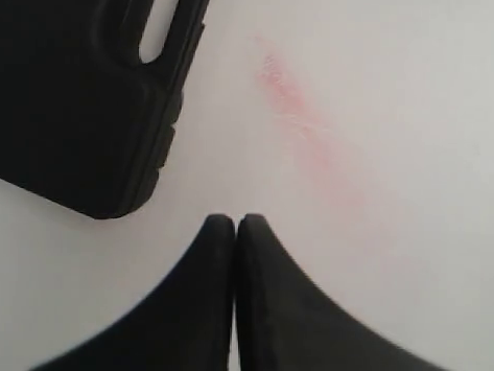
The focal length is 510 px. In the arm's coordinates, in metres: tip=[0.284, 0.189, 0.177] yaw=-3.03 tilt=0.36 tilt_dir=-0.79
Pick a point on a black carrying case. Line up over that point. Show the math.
Black carrying case: at (24, 1)
Where the gripper would land: (298, 167)
Offset right in the picture ≈ -0.144 m
Offset up in the picture ≈ 0.090 m
Picture right, in the arm's axes = (cos(yaw), sin(yaw)) = (cos(-3.03), sin(-3.03)) = (-0.994, -0.111)
Picture up, in the arm's axes = (-sin(yaw), cos(yaw)) = (0.111, -0.994)
Move = offset right × picture right + offset up × picture up = -0.144 × (-0.994, -0.111) + 0.090 × (0.111, -0.994) = (0.153, -0.073) m
Goal = tip + move = (0.284, 0.189) + (0.153, -0.073) = (0.437, 0.116) m
Distance to move = √(0.153² + (-0.073)²) = 0.170 m
Lined up before the move (within 0.02 m)? 0.170 ≥ 0.02, so no
